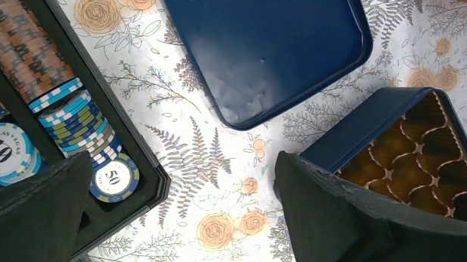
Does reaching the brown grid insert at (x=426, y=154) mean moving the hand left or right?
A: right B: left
A
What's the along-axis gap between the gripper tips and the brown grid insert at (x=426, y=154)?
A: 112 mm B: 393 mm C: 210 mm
A
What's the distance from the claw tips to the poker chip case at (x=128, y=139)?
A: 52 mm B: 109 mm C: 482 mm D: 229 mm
B
